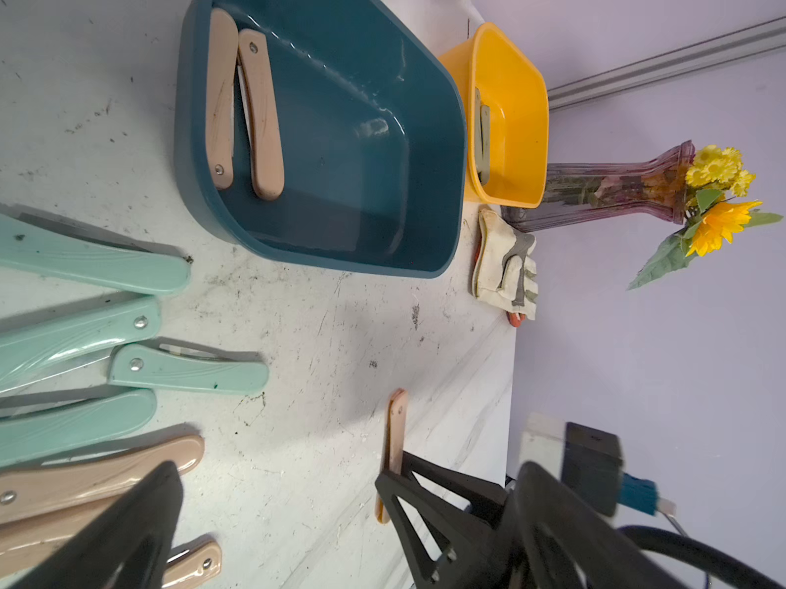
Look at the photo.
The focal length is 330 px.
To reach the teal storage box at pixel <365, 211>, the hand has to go right.
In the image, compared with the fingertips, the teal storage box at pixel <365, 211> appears higher.
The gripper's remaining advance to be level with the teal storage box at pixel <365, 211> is 24.9 cm.
